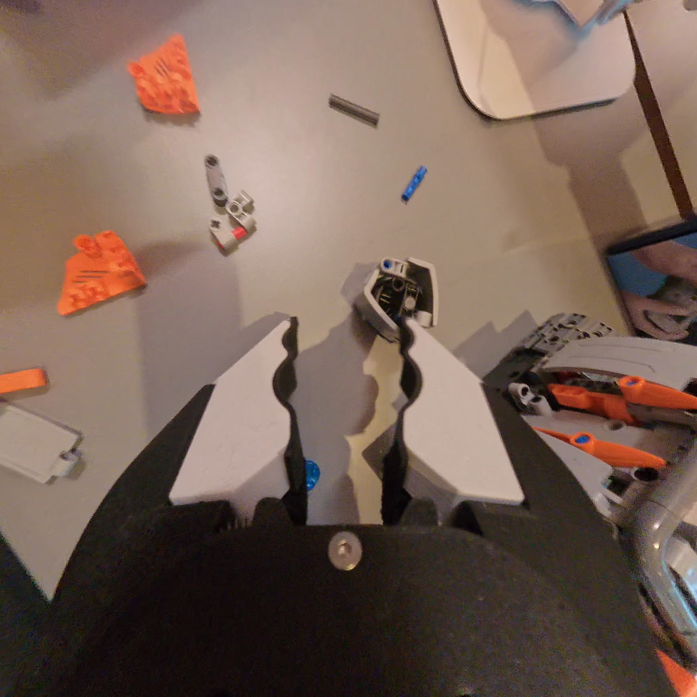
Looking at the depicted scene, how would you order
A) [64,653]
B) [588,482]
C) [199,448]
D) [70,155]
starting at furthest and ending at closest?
[70,155] > [588,482] > [199,448] > [64,653]

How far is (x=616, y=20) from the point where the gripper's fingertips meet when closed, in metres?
0.329

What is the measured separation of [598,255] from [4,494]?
0.389 meters

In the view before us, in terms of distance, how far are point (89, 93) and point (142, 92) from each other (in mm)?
27

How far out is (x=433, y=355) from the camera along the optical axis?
105 millimetres

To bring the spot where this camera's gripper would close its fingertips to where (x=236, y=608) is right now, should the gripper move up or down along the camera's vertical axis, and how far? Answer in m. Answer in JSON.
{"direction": "down", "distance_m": 0.053}

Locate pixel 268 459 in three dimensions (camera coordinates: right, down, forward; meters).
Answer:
(-0.019, 0.026, 0.068)

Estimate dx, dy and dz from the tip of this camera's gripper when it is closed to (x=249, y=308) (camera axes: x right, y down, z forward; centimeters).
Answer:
(-5.5, -0.8, 0.9)

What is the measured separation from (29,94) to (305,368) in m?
0.183

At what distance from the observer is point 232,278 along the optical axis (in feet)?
0.524

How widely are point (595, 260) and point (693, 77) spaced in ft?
0.682

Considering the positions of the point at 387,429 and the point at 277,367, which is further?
the point at 387,429

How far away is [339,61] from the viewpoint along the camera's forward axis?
0.579 feet

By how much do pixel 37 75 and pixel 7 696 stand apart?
0.270 metres

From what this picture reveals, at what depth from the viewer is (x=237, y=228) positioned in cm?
15.6

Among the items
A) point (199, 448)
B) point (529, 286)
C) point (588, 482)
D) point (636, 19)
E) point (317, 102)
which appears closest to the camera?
point (199, 448)

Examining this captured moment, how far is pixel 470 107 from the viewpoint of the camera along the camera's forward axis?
0.200 m

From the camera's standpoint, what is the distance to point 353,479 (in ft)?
0.575

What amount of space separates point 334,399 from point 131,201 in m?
0.148

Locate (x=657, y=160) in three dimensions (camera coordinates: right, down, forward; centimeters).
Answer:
(26.0, -15.7, 24.5)

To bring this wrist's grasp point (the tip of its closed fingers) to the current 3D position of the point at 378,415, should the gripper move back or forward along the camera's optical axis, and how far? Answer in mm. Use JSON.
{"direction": "forward", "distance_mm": 28}

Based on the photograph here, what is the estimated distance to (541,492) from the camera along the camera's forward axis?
0.205 feet

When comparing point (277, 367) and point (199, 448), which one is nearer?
point (199, 448)

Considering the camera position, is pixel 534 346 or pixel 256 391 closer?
pixel 256 391

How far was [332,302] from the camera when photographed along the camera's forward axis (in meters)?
0.174

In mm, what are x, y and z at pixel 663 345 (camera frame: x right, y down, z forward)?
(129, -1, 120)

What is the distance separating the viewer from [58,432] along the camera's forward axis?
0.447 feet
